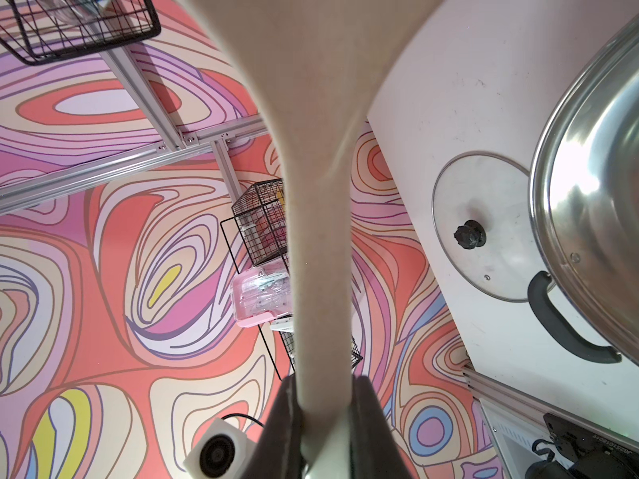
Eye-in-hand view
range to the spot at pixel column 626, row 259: 23.9 cm.
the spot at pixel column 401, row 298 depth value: 68.3 cm.
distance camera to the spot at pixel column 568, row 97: 19.7 cm.
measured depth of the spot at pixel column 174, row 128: 56.2 cm.
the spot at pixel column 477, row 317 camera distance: 56.2 cm.
